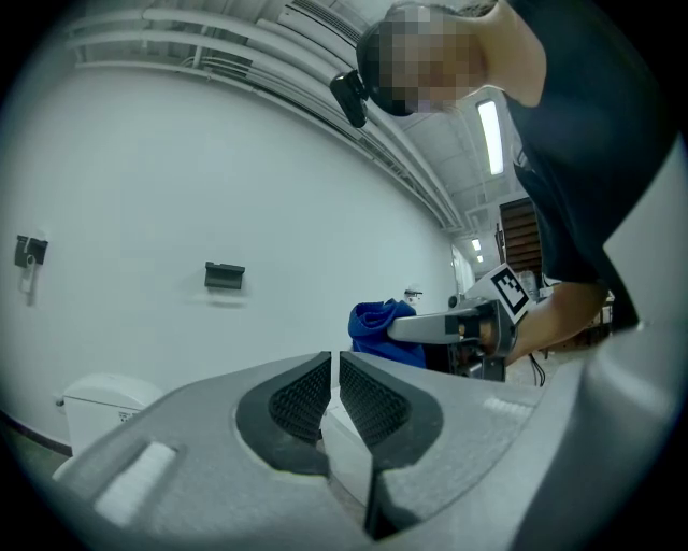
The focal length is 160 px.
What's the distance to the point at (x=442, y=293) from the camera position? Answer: 251.5 centimetres
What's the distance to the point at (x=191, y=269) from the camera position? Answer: 58.7 centimetres
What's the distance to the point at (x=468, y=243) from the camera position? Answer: 378.5 centimetres
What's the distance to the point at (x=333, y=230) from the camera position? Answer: 115.3 centimetres
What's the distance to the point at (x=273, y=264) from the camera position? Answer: 84.4 centimetres
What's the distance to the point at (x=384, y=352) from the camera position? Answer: 15.0 centimetres
